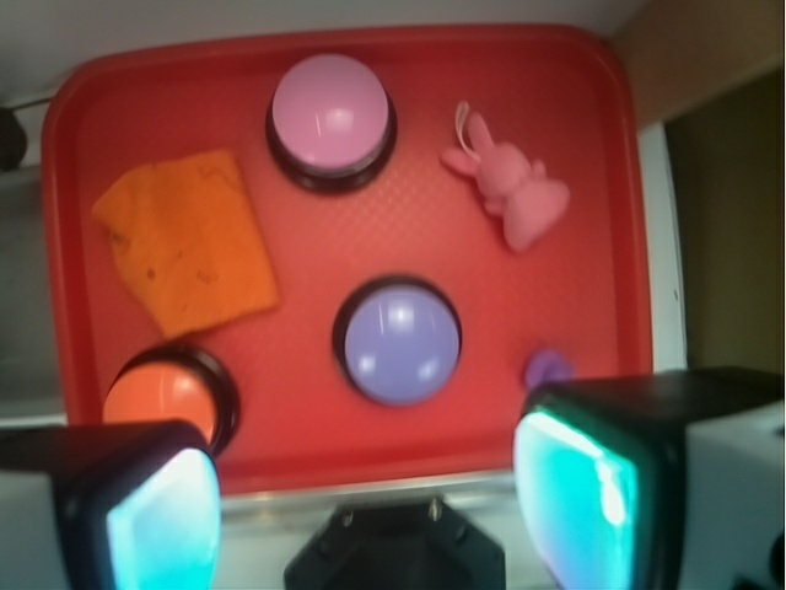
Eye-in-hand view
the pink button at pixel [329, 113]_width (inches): 3
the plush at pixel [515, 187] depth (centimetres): 25
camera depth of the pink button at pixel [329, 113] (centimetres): 24
